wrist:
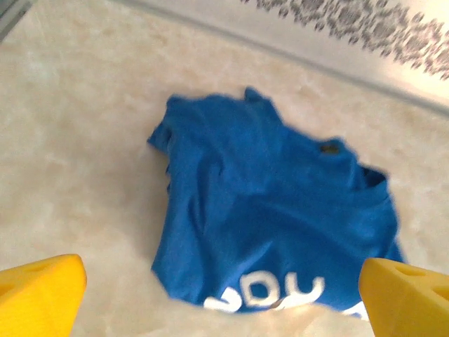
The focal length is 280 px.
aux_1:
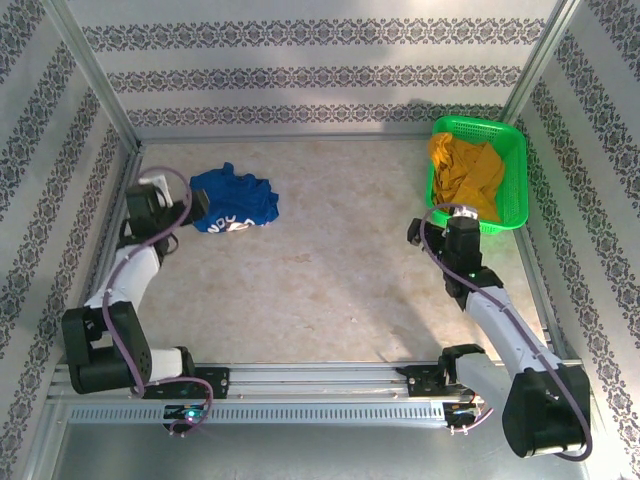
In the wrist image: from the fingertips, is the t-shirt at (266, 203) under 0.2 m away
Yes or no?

yes

